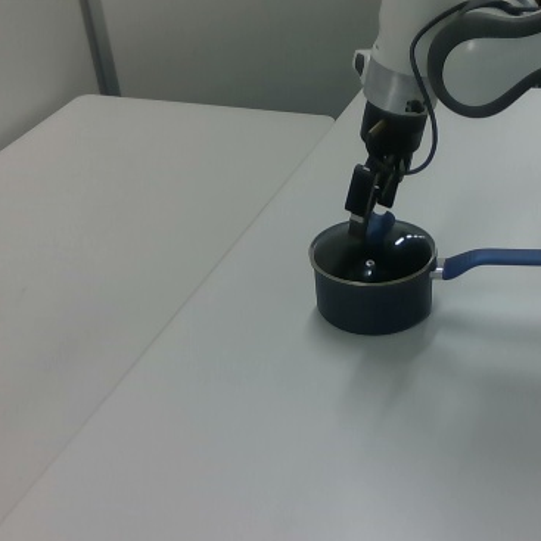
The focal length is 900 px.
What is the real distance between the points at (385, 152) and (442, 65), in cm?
18.3
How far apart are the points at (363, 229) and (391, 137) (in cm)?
12.3
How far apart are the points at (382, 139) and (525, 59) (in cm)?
22.6
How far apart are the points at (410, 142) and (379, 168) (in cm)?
4.7
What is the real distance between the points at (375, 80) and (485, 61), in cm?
17.7
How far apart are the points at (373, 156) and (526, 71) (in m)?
0.243
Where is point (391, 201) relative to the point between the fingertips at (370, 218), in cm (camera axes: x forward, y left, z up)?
2.3, -2.8, 2.6
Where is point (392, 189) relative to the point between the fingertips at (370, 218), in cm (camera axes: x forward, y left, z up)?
1.3, -3.0, 4.0
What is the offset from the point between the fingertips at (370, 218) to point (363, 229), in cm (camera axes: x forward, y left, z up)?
-4.8, 1.2, -1.8
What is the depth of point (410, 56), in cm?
97.6
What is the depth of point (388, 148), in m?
1.050
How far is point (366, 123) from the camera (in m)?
1.055
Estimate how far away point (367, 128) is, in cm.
105.3
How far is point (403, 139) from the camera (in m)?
1.044
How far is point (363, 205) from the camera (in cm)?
106.2
